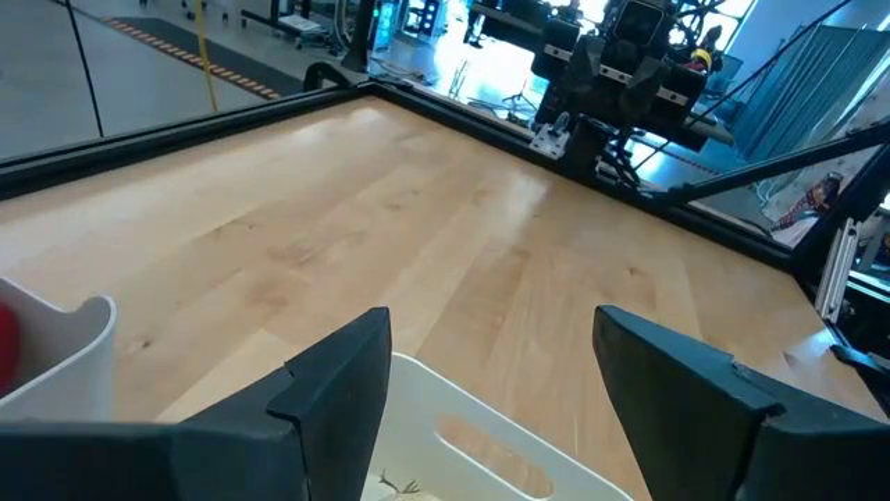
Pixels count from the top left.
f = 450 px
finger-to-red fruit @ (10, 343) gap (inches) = 9.0
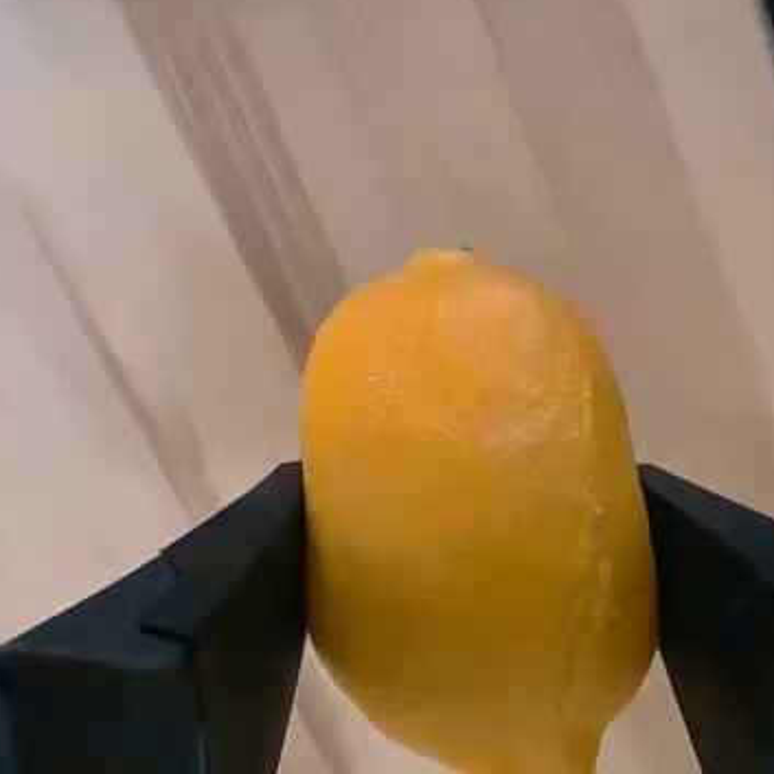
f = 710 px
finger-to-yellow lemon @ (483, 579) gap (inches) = 1.0
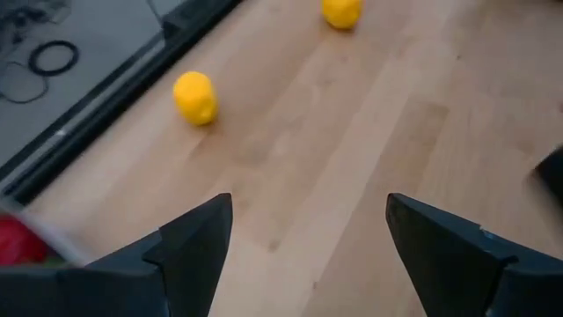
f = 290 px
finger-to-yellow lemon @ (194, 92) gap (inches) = 9.9
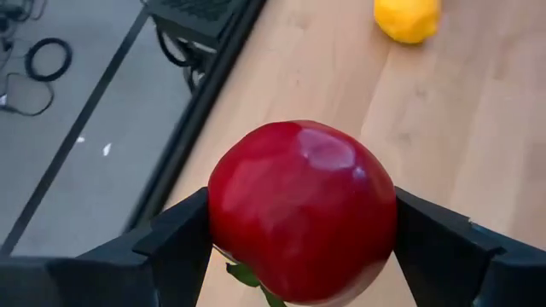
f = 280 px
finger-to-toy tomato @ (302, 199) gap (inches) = 1.4
